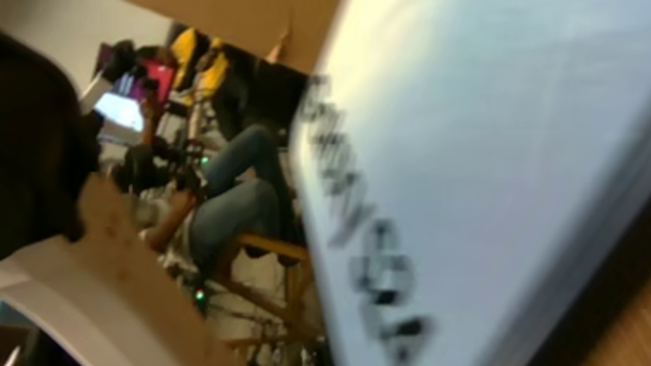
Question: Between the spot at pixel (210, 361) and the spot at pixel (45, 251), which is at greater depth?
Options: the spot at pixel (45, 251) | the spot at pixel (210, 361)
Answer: the spot at pixel (210, 361)

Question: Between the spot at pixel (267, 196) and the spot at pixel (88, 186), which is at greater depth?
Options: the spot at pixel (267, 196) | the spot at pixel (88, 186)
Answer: the spot at pixel (267, 196)

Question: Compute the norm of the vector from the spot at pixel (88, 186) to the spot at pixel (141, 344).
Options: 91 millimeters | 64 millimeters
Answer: 91 millimeters

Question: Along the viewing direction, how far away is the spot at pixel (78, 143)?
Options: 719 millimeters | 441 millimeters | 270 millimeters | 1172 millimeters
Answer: 270 millimeters

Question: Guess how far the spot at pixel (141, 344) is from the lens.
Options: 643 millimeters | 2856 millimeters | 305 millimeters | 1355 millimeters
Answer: 305 millimeters

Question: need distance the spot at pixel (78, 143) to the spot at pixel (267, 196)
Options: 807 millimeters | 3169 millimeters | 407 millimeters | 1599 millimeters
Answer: 1599 millimeters

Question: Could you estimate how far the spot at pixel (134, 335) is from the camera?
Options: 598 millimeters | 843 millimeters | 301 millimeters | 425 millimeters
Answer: 301 millimeters

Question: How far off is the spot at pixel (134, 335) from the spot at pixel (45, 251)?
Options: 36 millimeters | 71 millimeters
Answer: 71 millimeters

